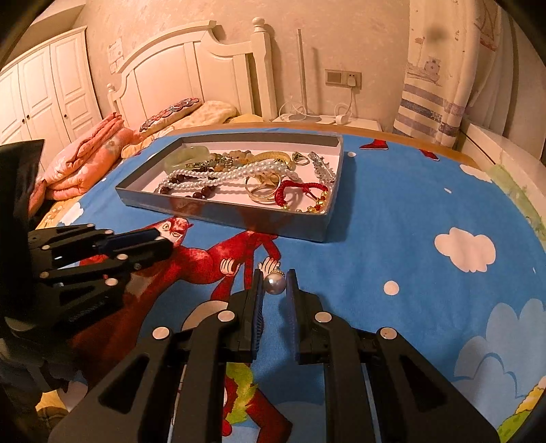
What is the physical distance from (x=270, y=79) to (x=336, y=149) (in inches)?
34.64

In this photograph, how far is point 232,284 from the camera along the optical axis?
0.514 ft

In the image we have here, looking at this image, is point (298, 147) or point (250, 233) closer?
point (250, 233)

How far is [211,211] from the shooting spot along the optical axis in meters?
0.194

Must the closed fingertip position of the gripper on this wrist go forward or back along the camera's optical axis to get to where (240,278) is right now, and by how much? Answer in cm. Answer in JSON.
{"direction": "forward", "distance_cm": 3.1}

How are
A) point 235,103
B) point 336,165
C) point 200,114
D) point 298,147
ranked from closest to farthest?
point 336,165
point 298,147
point 200,114
point 235,103

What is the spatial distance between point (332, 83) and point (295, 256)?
1.005 m

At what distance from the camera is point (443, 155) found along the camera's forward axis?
281mm

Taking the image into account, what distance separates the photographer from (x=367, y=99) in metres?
0.814

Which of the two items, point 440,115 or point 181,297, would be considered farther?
point 440,115

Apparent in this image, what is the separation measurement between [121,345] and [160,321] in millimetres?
46

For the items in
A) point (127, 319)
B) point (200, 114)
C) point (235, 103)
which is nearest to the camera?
point (127, 319)

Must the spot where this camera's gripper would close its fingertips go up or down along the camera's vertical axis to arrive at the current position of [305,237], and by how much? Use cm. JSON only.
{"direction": "up", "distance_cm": 2.6}

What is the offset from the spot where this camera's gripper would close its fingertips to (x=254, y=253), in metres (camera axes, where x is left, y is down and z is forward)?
(0.019, -0.013, 0.048)

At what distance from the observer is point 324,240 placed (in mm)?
178

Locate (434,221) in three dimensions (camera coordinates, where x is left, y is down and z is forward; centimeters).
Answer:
(-16.9, -0.4, 17.6)

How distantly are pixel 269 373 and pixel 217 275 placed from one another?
0.089 metres

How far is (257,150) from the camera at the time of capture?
0.314 metres

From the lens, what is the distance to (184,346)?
0.208 ft

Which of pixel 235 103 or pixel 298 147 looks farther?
pixel 235 103

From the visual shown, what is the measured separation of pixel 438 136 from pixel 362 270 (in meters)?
0.517

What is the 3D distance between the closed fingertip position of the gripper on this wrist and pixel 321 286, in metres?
0.039

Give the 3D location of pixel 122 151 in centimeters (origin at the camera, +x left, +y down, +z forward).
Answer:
(88.5, -43.1, 93.0)

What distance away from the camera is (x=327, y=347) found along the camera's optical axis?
6.3 centimetres

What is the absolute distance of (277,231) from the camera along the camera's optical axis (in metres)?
0.184

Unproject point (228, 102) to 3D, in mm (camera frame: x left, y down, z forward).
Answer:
(268, -706, 1040)

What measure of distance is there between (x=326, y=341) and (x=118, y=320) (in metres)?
0.174
